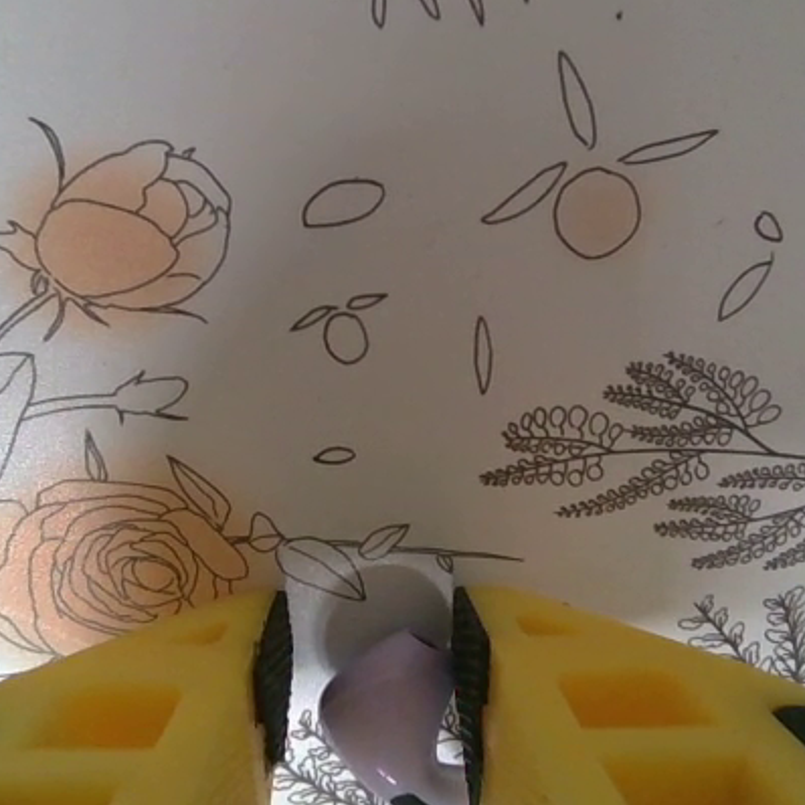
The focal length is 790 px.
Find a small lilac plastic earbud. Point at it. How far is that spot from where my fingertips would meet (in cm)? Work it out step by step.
Where the fingertips would meet: at (373, 623), depth ≈ 9.3 cm
Small lilac plastic earbud: at (383, 708), depth ≈ 9.1 cm
Ahead = object depth - fingertip depth = 9.1 - 9.3 = -0.2 cm
Right of the fingertips ≈ 0.1 cm
Down from the fingertips ≈ 0.9 cm
Total distance = sqrt(ahead^2 + right^2 + down^2) = sqrt((-0.2)^2 + 0.1^2 + 0.9^2) = 0.9 cm
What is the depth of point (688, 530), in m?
0.093
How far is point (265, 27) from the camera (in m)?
0.072
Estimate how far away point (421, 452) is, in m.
0.087
